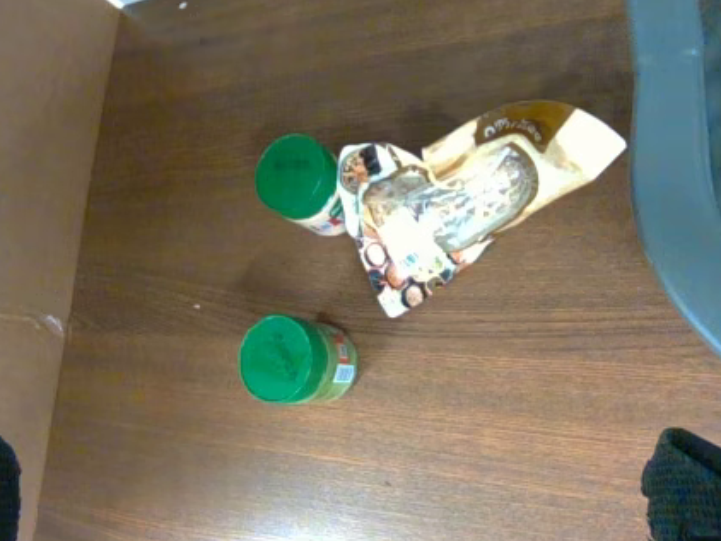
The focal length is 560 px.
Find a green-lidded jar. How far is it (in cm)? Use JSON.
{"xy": [298, 354], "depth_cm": 41.0}
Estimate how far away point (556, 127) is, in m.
0.40
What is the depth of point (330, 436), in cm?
47.9
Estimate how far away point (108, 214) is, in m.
0.65
